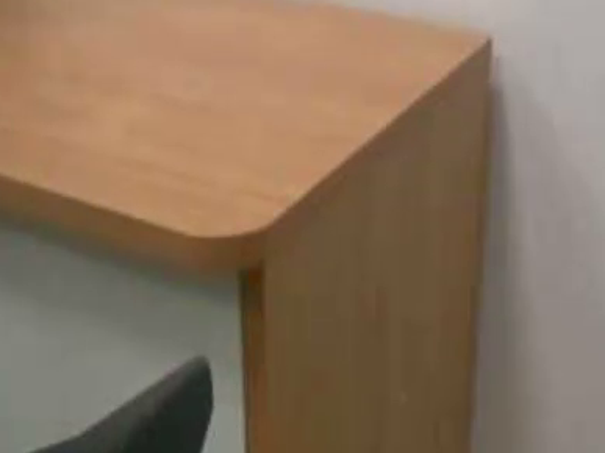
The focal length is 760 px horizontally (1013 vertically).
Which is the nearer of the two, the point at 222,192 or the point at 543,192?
the point at 222,192

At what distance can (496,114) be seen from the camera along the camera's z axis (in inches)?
23.86

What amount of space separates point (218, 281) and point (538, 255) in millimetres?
367

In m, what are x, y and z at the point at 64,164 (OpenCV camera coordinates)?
(-0.102, -0.020, 0.368)

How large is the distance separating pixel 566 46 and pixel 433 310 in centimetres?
18.5

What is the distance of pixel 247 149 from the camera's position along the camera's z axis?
38.5 centimetres

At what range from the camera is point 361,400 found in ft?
1.455

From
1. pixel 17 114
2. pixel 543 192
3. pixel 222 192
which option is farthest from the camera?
pixel 543 192

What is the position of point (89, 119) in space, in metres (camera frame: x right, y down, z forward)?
(-0.104, -0.040, 0.417)

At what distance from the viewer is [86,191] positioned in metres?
0.347

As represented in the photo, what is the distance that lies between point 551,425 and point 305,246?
40.0 cm

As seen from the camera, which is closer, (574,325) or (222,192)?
(222,192)

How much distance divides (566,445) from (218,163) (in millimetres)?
433

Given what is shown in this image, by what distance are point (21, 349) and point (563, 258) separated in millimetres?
405

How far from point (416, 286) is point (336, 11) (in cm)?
20.5

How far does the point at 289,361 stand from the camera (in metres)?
0.359

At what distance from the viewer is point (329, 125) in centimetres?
41.5

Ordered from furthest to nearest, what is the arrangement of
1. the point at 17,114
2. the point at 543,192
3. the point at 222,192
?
the point at 543,192, the point at 17,114, the point at 222,192

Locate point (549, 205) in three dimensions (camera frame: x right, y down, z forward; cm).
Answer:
(20.3, -1.4, 60.2)

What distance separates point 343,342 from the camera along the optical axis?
40.7 centimetres

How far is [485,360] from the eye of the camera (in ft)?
2.220

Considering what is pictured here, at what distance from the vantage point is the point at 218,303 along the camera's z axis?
33.9cm
